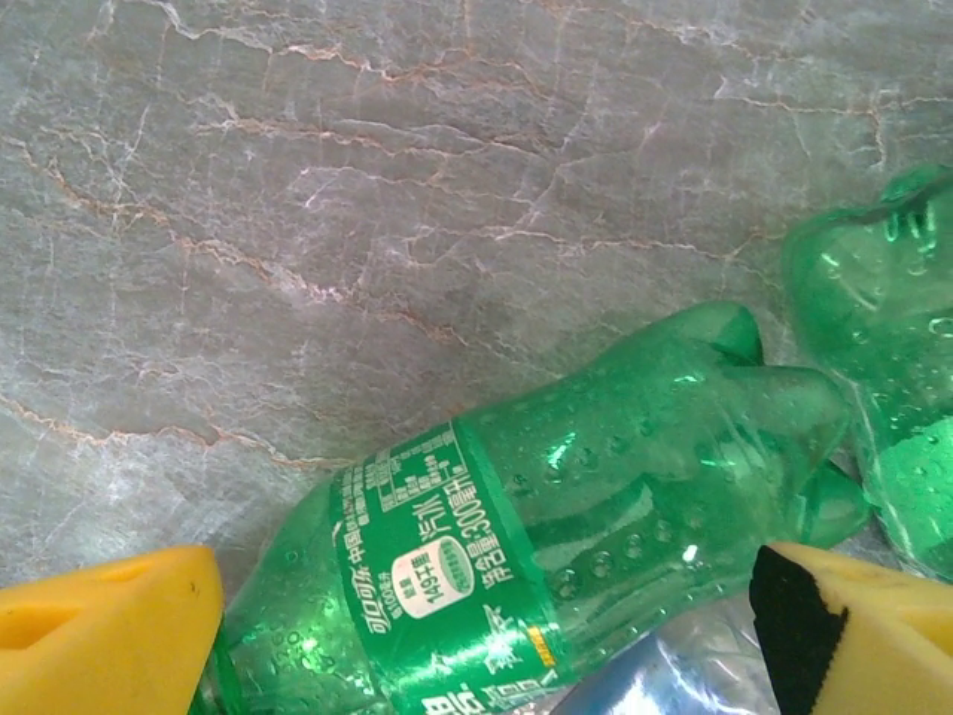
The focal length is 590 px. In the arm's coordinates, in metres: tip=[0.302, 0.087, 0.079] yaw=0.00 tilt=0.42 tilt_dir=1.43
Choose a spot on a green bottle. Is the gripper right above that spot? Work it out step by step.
Green bottle: at (566, 522)
Spot straight below the gripper: (474, 556)
Gap right in the image ≈ 0.016 m
Gap up in the image ≈ 0.005 m
Image right, in the arm's axes = (cos(yaw), sin(yaw)) = (cos(0.00), sin(0.00)) = (1.000, 0.000)
Image up, in the arm's axes = (-sin(yaw), cos(yaw)) = (0.000, 1.000)
Move = gap right × image right + gap up × image up = 0.016 × (1.000, 0.000) + 0.005 × (0.000, 1.000) = (0.016, 0.005) m
Target = tip + move = (0.302, 0.087) + (0.016, 0.005) = (0.318, 0.092) m
Distance to move = √(0.016² + 0.005²) = 0.017 m
Lined up (within 0.02 m)? 0.017 < 0.02, so yes
